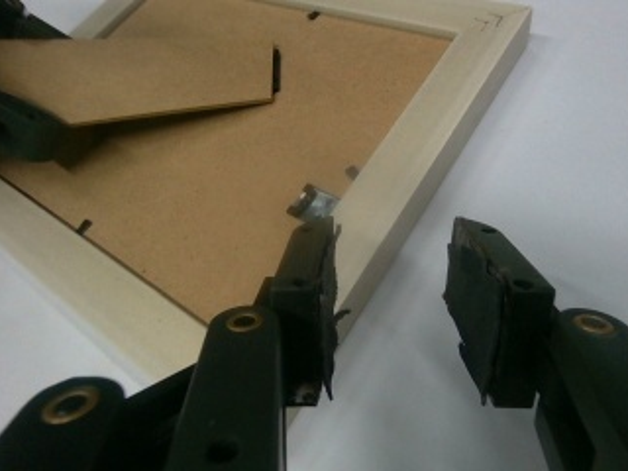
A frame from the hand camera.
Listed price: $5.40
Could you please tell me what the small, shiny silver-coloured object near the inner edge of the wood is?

A small metal clip or hanger

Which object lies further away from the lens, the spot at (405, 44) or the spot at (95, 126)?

The spot at (95, 126).

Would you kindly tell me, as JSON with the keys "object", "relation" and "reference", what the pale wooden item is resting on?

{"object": "wooden frame", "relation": "on", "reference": "white surface"}

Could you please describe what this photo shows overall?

A picture frame with pale wooden edges lies face down on a white surface, showing its brown back panel and a stand piece. Dark gripper fingers reach in from the bottom of the view, with one over the frame's edge and another off to its right. More dark gripper-like parts are visible at the left, by the stand piece.

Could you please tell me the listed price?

The listed price is $5.40.

